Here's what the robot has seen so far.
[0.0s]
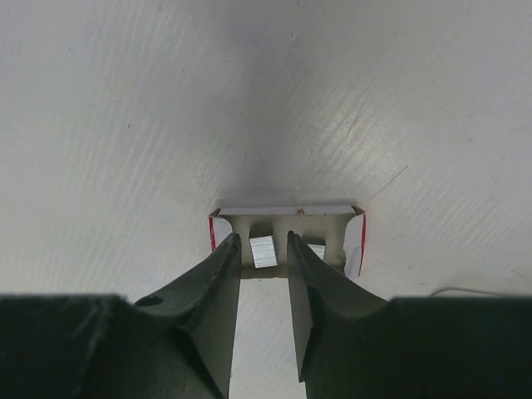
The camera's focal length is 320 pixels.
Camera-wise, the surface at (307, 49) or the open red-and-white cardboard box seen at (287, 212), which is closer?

The surface at (307, 49).

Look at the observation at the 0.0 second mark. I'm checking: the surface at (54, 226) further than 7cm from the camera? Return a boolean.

True

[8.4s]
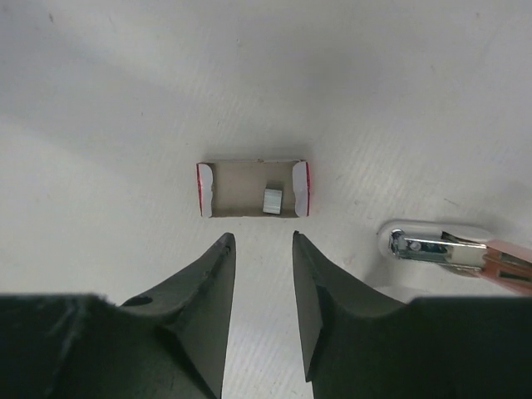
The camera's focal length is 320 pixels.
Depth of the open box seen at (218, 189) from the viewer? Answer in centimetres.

Around 22.6cm.

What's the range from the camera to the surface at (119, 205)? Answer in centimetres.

Around 24.5cm.

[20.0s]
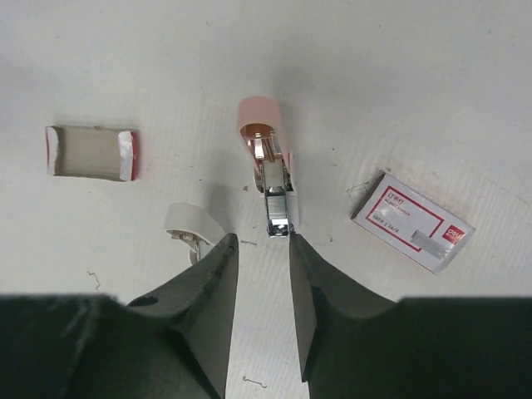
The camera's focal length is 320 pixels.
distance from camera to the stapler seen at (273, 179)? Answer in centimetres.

Around 21.5cm.

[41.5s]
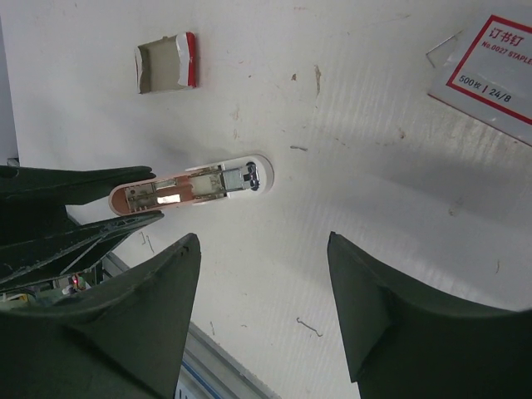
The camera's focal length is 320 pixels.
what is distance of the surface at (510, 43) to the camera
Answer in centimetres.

Around 11.4cm.

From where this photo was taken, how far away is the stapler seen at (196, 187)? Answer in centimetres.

Around 21.5cm.

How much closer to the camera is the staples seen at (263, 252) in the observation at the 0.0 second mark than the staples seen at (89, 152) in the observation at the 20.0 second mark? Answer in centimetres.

8.5cm.

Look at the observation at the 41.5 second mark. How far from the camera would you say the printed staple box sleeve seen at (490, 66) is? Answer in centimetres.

Around 11.9cm.

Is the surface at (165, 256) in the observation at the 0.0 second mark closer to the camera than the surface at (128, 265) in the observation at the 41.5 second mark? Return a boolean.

True

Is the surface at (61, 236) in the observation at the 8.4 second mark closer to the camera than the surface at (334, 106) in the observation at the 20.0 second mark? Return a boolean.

False

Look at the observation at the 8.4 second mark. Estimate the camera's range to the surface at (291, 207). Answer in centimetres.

Around 22.2cm.

